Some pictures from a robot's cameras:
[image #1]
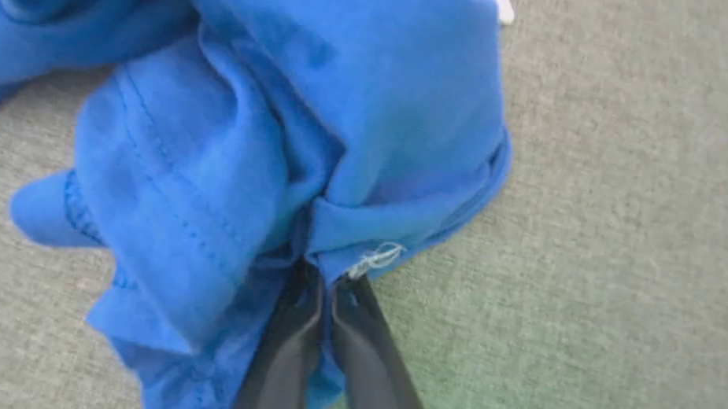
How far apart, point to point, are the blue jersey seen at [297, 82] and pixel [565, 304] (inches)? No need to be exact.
Roughly 4 inches
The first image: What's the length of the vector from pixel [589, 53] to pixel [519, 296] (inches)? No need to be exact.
Roughly 4 inches
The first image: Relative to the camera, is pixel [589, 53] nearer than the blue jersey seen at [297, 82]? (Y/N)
N
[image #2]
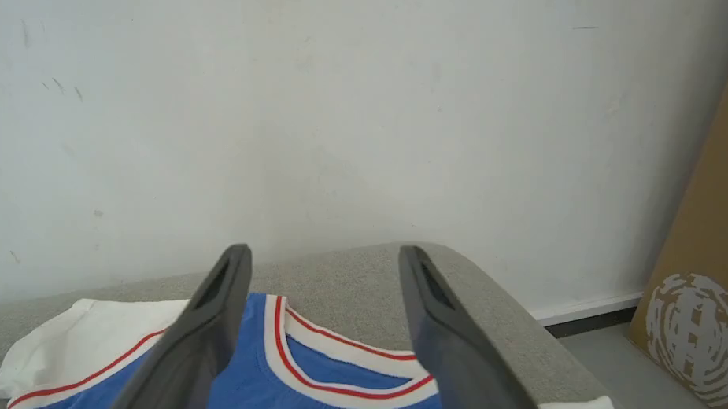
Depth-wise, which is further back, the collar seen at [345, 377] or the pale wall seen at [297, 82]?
The pale wall
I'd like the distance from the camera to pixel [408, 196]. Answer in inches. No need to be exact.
Roughly 23 inches
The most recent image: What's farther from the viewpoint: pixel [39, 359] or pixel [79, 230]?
Pixel [79, 230]
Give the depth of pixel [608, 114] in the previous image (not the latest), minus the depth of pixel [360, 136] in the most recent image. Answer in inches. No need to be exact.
-15 inches
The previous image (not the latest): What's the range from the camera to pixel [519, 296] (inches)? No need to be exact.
Roughly 5 inches
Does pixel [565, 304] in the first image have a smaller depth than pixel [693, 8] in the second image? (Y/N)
Y
